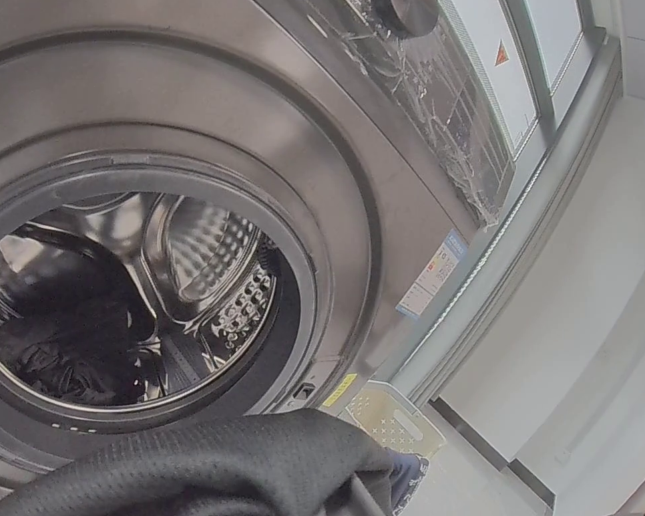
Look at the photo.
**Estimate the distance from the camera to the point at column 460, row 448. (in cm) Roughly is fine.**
203 cm.

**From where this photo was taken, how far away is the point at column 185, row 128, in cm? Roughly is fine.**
19 cm.

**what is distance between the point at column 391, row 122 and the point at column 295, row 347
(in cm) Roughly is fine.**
22 cm.

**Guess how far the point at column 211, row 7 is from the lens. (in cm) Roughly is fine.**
15 cm.

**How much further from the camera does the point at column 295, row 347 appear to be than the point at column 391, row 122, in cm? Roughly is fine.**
8 cm.

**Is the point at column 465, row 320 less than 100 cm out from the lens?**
No.

